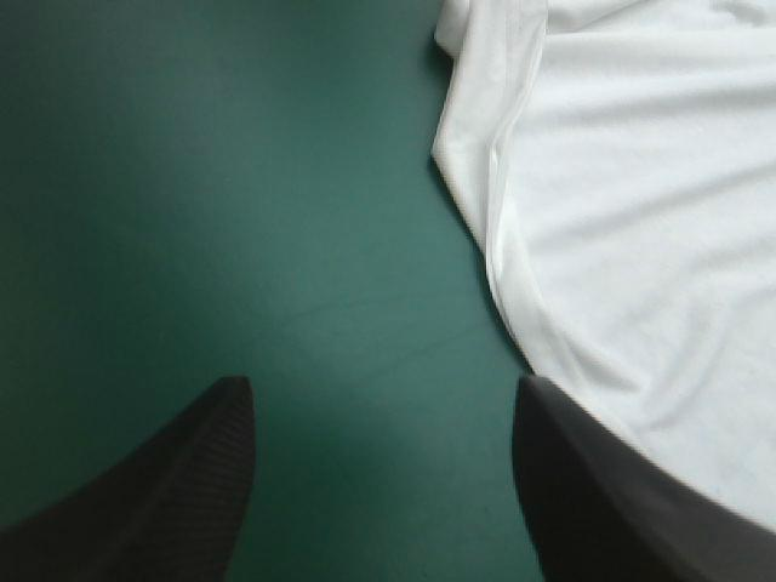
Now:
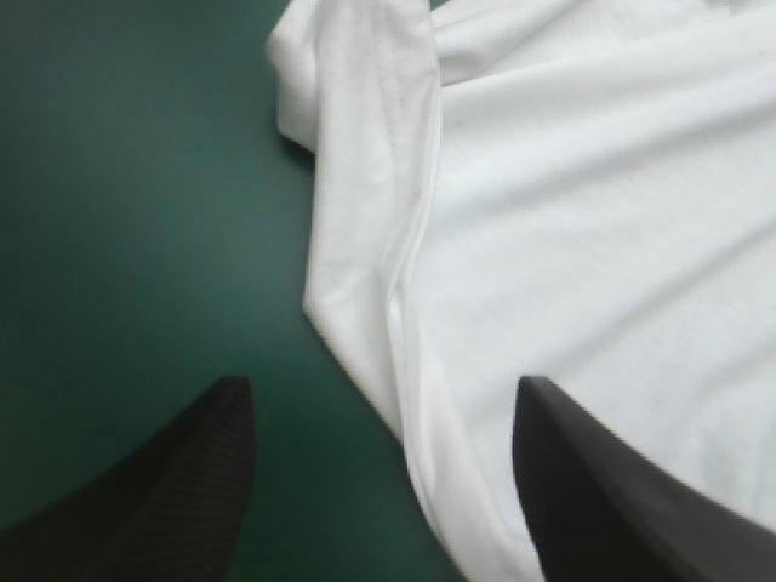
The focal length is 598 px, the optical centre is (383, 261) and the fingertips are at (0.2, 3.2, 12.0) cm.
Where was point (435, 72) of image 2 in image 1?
[545, 14]
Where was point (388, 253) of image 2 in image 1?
[493, 127]
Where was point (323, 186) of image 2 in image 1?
[460, 72]
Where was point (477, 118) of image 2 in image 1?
[564, 60]
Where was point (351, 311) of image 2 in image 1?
[463, 158]
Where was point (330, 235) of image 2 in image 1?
[460, 103]
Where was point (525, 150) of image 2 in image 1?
[595, 88]
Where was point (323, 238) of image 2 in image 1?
[455, 103]
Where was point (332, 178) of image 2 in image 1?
[468, 64]
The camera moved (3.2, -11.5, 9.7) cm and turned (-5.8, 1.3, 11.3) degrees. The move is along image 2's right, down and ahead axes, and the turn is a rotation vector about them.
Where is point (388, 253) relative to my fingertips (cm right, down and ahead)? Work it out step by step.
Same point in image 1: (493, 127)
Lens distortion: small
Without the rotation = (493, 127) rotated by (5.8, -1.3, -11.3) degrees = (447, 44)
Parallax in y = 44 - 253 = -209 px
Pixels from centre = 44 - 261 = -217 px
Depth = (focal length * move down - pixels from centre * move ahead) / parallax = (598 * (-11.5) - (-217) * 9.7) / (-209) = (-6877 - (-2104.9)) / (-209) = -4772.1 / (-209) = 22.8 cm
Right of the camera = (x - centre x) * depth / focal length = (388 - 383) * 22.8 / 598 = 0.2 cm
Down from the camera = (y - centre y) * depth / focal length = (253 - 261) * 22.8 / 598 = -0.3 cm
Offset = (right, down, depth) - fingertips = (0.2, -0.3, 22.8) - (0.2, 3.2, 12.0) = (0.0, -3.5, 10.8) cm
If I closed now, would that point be between the fingertips? no
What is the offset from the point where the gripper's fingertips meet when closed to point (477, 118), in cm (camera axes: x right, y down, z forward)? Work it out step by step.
Same point in image 1: (564, 60)
Lens distortion: small
Without the rotation = (564, 60) rotated by (5.8, -1.3, -11.3) degrees = (506, -40)
Parallax in y = -40 - 118 = -158 px
Pixels from centre = -40 - 261 = -301 px
Depth = (focal length * move down - pixels from centre * move ahead) / parallax = (598 * (-11.5) - (-301) * 9.7) / (-158) = (-6877 - (-2919.7)) / (-158) = -3957.3 / (-158) = 25.0 cm
Right of the camera = (x - centre x) * depth / focal length = (477 - 383) * 25.0 / 598 = 3.9 cm
Down from the camera = (y - centre y) * depth / focal length = (118 - 261) * 25.0 / 598 = -6.0 cm
Offset = (right, down, depth) - fingertips = (3.9, -6.0, 25.0) - (0.2, 3.2, 12.0) = (3.7, -9.2, 13.0) cm
If I closed now, would that point be between the fingertips? no
